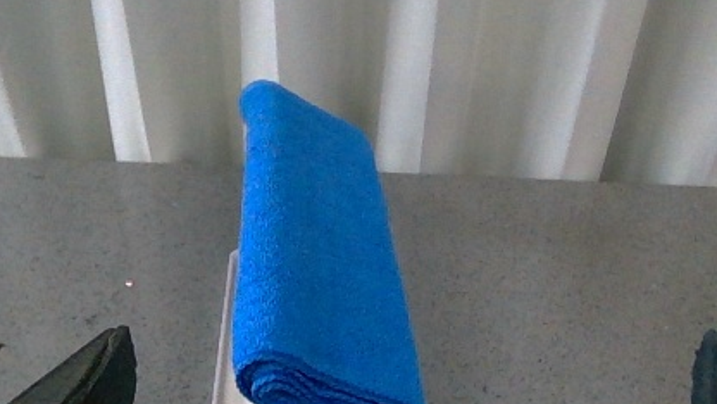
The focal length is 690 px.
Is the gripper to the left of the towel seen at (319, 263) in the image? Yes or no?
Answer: no
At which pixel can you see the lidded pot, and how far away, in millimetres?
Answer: no lidded pot in this image
